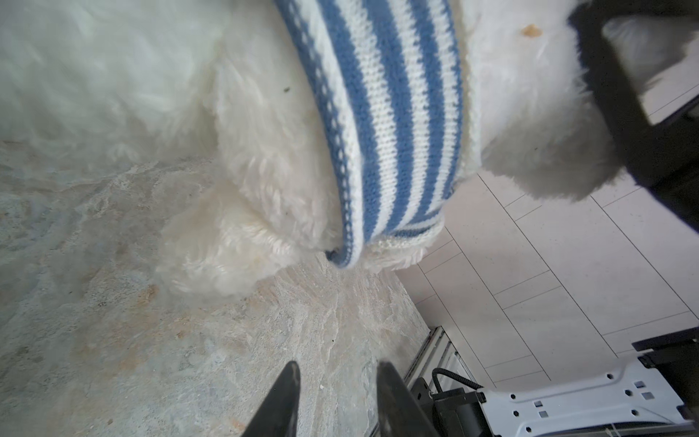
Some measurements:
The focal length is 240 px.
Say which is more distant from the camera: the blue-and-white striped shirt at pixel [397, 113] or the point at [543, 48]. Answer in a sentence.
It's the point at [543, 48].

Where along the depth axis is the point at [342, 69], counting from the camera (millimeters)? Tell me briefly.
Looks like 70 millimetres.

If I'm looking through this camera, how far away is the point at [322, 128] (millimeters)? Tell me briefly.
Roughly 79 millimetres.

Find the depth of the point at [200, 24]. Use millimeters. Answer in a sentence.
I'd estimate 78 millimetres.

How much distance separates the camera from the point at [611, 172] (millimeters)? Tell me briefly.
Depth: 126 millimetres.

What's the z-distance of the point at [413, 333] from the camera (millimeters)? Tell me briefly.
Roughly 601 millimetres.

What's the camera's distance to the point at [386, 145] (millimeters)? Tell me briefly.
About 81 millimetres from the camera.

